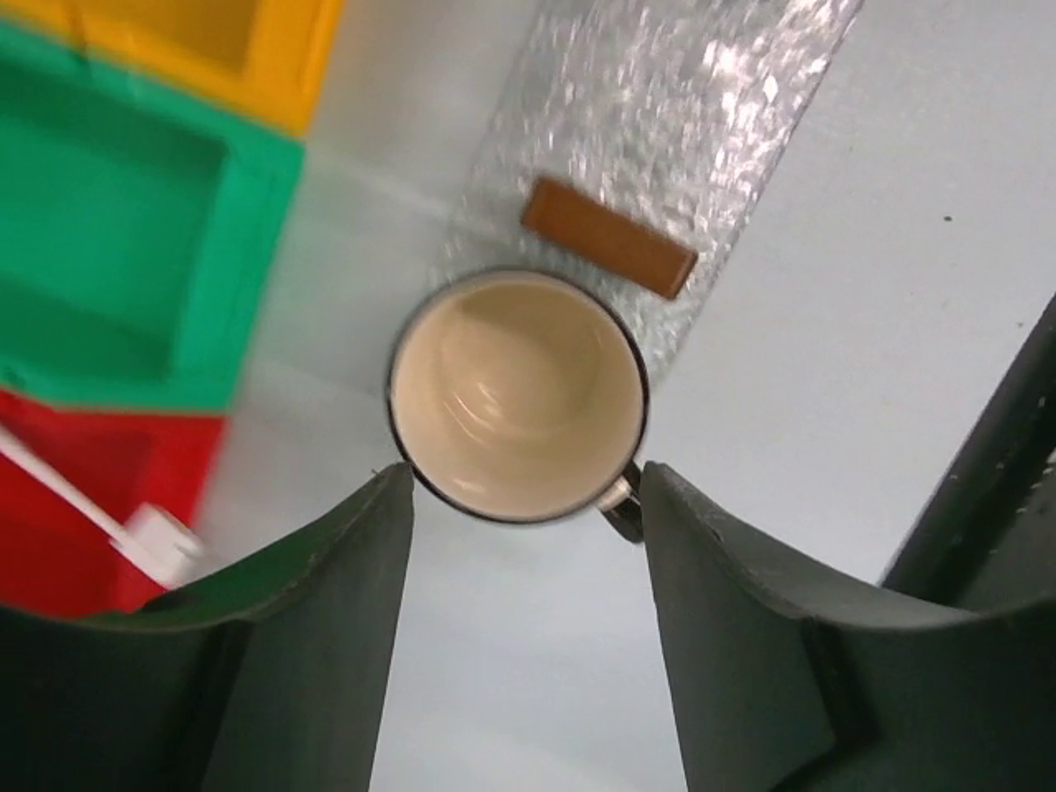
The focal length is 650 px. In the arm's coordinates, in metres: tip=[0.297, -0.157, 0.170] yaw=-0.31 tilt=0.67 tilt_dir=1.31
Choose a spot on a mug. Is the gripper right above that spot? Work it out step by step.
Mug: pixel (518, 391)
Going straight down, the gripper lands at: (541, 380)
Error right in the picture ≈ -0.009 m
Error up in the picture ≈ -0.005 m
Picture right, in the arm's axes = (cos(yaw), sin(yaw)) = (cos(-0.31), sin(-0.31)) = (0.952, -0.305)
Picture up, in the arm's axes = (-sin(yaw), cos(yaw)) = (0.305, 0.952)
Move = error right · picture right + error up · picture up = -0.009 · (0.952, -0.305) + (-0.005) · (0.305, 0.952) = (-0.010, -0.002) m
Goal = tip + move = (0.297, -0.157) + (-0.010, -0.002) = (0.287, -0.159) m
Length of the move = √((-0.010)² + (-0.002)²) = 0.010 m
Lined up (within 0.02 m)? 0.010 < 0.02, so yes
